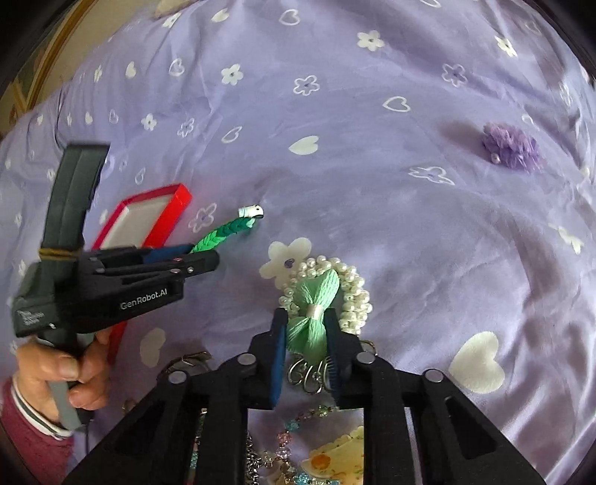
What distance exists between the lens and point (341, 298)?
132 millimetres

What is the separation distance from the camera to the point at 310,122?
0.264 metres

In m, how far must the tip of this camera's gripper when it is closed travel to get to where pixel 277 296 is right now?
0.033

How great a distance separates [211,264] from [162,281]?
71 millimetres

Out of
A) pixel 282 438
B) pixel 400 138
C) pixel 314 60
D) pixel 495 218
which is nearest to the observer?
pixel 282 438

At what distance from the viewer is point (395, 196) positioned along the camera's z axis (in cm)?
16.1

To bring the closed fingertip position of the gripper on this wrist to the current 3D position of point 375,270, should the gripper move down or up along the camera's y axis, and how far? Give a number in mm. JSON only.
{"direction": "up", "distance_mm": 27}

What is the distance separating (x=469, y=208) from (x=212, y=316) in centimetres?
21.0

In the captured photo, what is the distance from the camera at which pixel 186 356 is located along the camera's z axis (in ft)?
0.467

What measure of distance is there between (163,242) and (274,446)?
0.252 m

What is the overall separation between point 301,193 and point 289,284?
3.49 inches

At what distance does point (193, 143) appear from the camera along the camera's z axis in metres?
0.346

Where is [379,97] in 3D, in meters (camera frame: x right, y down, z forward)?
(0.109, -0.220, 0.252)

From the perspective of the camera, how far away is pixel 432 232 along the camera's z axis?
0.450 ft

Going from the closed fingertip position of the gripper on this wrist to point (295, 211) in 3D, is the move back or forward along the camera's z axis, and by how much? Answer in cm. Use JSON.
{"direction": "forward", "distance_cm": 6.2}

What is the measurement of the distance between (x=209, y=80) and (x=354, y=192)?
371mm

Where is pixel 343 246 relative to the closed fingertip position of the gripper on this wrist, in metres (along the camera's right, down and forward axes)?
(0.028, -0.043, 0.028)

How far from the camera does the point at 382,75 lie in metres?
0.256

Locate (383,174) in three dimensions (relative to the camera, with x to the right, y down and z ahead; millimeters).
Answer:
(70, -70, 180)

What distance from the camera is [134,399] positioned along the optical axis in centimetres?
13.0

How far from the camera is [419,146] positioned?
0.650 ft

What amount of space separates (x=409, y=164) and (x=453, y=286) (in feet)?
0.414

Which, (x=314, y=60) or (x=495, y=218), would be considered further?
(x=314, y=60)

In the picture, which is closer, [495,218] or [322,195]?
[495,218]

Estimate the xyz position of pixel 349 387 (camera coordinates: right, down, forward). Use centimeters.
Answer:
(1.6, 4.4, 6.8)

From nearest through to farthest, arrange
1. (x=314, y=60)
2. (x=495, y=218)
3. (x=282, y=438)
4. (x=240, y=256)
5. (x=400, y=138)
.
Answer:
(x=282, y=438) < (x=495, y=218) < (x=240, y=256) < (x=400, y=138) < (x=314, y=60)

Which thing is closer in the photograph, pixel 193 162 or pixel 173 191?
pixel 173 191
